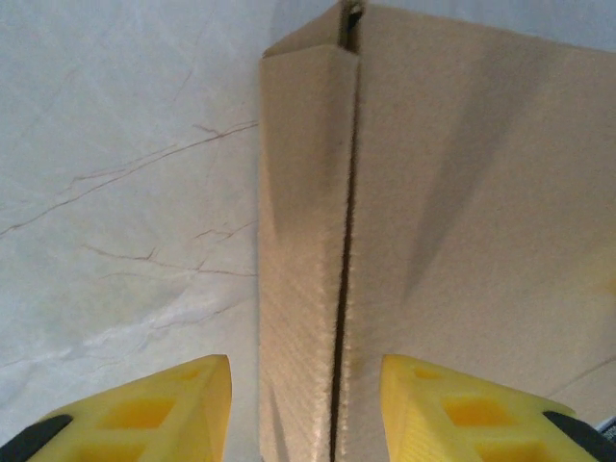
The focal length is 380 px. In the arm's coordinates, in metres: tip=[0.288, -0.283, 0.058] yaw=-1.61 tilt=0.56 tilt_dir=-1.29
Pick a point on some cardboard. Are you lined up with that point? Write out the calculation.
Cardboard: pixel (437, 225)
Where the gripper would land: (292, 361)
Offset right in the image ~ 0.040 m
Offset up in the image ~ 0.033 m
Image right, in the arm's axes = (cos(yaw), sin(yaw)) = (cos(-1.61), sin(-1.61)) = (-0.039, -0.999)
Image up, in the arm's axes = (-sin(yaw), cos(yaw)) = (0.999, -0.039)
Move = offset right * image right + offset up * image up = 0.040 * (-0.039, -0.999) + 0.033 * (0.999, -0.039) = (0.031, -0.041) m
Goal = tip + move = (0.288, -0.283) + (0.031, -0.041) = (0.319, -0.324) m
Distance to move = sqrt(0.031**2 + (-0.041)**2) = 0.051 m
Lined up (within 0.02 m)? 0.051 >= 0.02, so no
